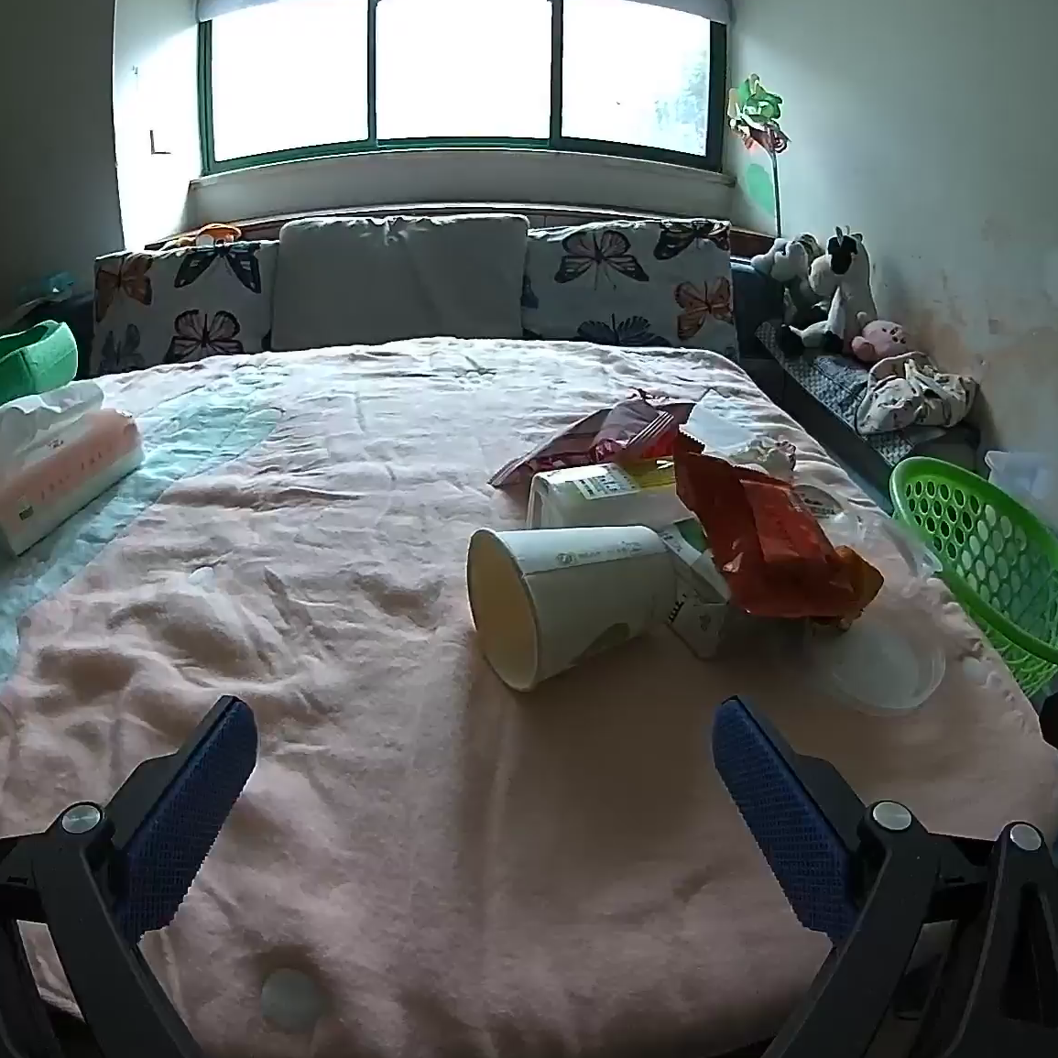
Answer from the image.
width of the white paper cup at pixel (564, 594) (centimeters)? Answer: 6.1 centimeters
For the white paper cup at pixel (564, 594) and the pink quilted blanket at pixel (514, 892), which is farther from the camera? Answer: The white paper cup
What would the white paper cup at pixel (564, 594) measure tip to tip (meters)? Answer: 0.096 meters
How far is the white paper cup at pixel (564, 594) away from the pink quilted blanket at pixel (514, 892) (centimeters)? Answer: 11.9 centimeters
